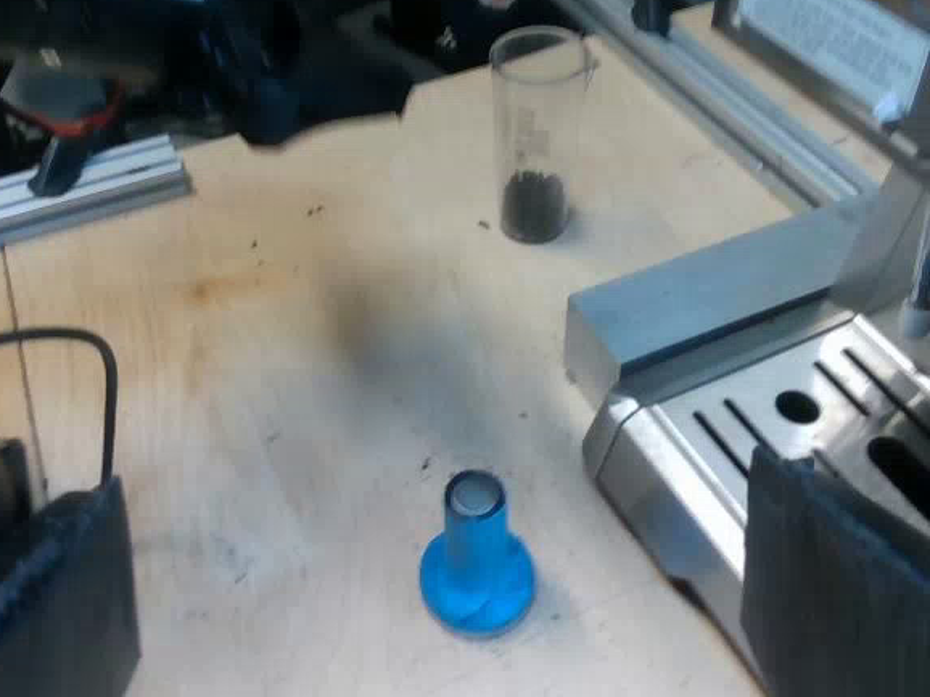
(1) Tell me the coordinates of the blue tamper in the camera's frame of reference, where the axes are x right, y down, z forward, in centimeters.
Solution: (1.9, 9.6, 39.3)
